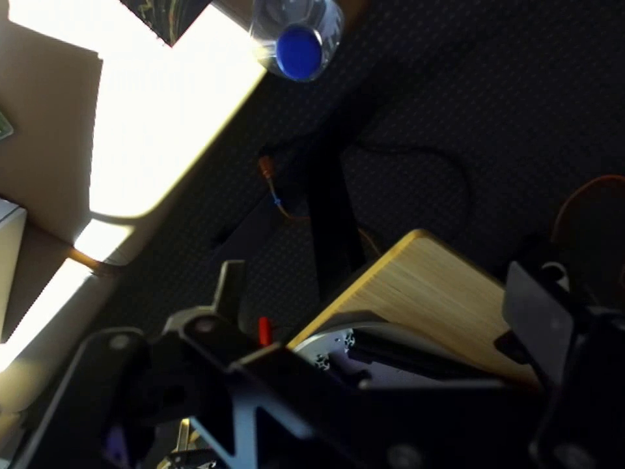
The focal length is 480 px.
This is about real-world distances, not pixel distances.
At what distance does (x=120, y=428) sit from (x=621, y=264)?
6.205 ft

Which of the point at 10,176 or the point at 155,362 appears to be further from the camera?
the point at 10,176

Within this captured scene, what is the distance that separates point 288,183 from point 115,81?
25.52 inches

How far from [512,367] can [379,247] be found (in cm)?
80.3

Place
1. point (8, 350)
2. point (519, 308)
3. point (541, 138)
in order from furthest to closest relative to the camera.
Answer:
point (541, 138)
point (8, 350)
point (519, 308)

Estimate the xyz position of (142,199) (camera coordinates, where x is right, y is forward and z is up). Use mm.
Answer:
(-301, 832, 62)

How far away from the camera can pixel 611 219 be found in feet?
5.058

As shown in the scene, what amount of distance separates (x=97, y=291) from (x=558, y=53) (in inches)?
48.17

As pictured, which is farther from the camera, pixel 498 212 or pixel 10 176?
pixel 498 212

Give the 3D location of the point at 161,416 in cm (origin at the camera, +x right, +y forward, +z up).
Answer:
(-3.6, 11.3, -4.4)

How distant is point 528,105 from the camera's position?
1291 mm

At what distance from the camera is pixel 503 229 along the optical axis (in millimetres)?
1525

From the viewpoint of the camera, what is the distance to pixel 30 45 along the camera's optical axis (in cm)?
66.0

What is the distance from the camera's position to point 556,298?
0.441ft

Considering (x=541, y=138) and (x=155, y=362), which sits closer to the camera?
(x=155, y=362)

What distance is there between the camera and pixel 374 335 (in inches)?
26.10

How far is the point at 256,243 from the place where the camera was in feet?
4.634

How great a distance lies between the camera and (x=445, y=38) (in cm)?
117.0

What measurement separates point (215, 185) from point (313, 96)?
369 mm

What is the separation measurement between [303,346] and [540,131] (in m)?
1.018

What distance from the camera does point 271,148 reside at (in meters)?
1.287

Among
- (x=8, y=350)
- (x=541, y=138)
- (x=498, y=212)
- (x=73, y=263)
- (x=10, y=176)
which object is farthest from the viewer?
(x=498, y=212)

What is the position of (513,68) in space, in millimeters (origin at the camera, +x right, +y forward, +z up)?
(506, 1229, 418)
